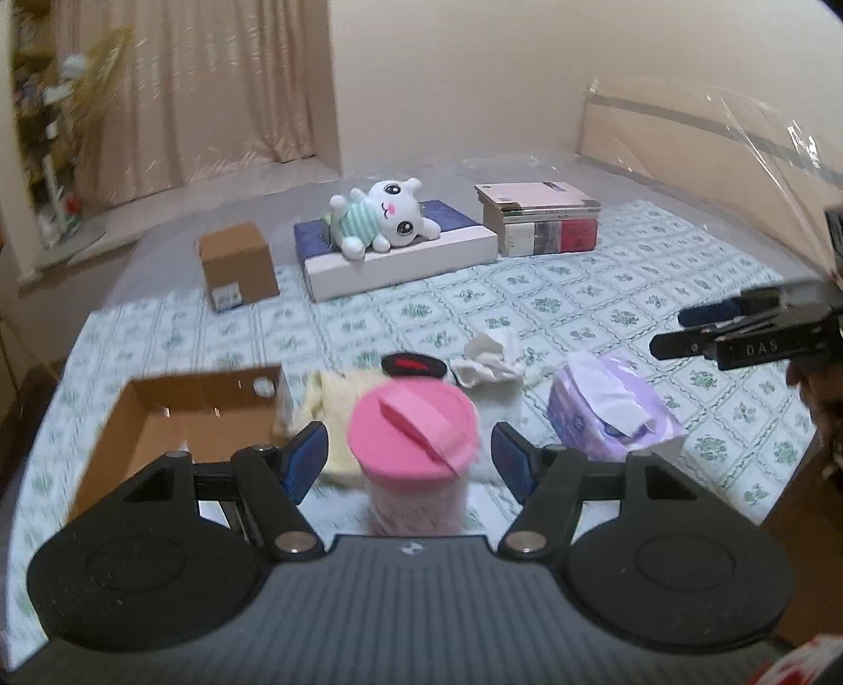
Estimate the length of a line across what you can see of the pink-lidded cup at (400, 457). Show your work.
Physical size ≈ 7.7 cm
Edges: (355, 457), (477, 457)
Size in pixels = 477 - 355 = 122 px
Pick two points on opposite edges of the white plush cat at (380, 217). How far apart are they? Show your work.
Physical size ≈ 16.0 cm
Edges: (330, 231), (420, 207)
Size in pixels = √((420 - 330)² + (231 - 207)²) = 93 px
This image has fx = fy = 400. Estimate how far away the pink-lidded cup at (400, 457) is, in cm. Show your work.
Depth = focal length · physical size / size in pixels = 400 · 7.7 / 122 = 25.2 cm
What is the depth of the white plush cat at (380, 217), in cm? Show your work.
Depth = focal length · physical size / size in pixels = 400 · 16.0 / 93 = 68.8 cm
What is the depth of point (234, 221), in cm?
103.1
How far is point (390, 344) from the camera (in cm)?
54.8
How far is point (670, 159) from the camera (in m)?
1.252
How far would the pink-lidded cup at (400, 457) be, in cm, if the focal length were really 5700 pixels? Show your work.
Depth = focal length · physical size / size in pixels = 5700 · 7.7 / 122 = 359.8 cm
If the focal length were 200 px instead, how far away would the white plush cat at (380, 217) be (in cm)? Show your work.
Depth = focal length · physical size / size in pixels = 200 · 16.0 / 93 = 34.4 cm
